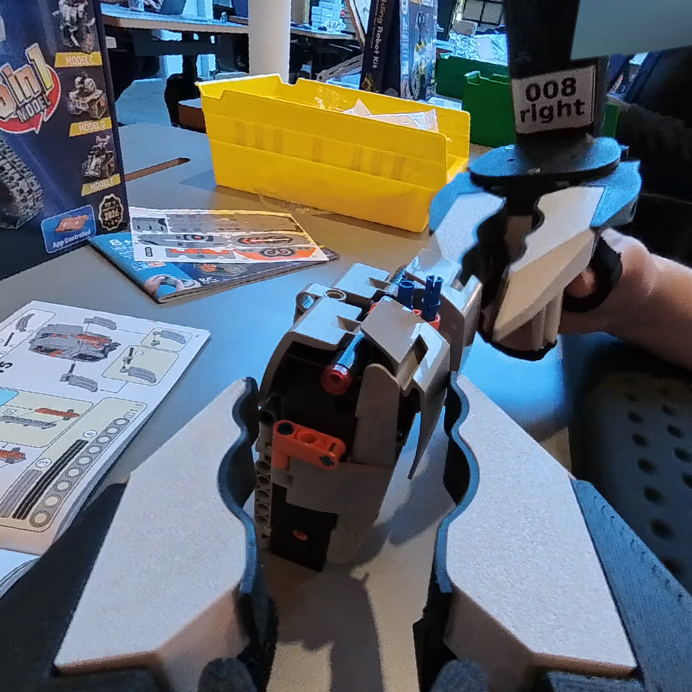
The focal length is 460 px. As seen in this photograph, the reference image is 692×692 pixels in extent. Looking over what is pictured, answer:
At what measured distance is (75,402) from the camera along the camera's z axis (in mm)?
251

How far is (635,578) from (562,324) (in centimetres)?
25.3

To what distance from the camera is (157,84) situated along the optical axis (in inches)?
162.27

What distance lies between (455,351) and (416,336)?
0.031 meters

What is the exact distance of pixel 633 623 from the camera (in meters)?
0.059

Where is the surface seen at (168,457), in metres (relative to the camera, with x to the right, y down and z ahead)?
(-0.038, 0.025, 0.097)

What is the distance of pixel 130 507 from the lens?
83 mm

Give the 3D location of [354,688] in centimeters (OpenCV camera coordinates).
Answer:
(0.3, 12.4, 14.8)

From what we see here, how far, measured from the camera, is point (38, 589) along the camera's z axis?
0.067m

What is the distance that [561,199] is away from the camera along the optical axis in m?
0.221

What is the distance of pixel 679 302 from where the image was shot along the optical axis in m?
0.302

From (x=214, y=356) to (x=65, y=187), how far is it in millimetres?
201

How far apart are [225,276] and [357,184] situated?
8.93 inches

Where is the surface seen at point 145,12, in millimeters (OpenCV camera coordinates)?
(-971, -1561, 2572)

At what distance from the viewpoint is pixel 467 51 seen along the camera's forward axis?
5.150 ft

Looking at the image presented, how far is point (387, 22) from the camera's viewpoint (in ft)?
3.700
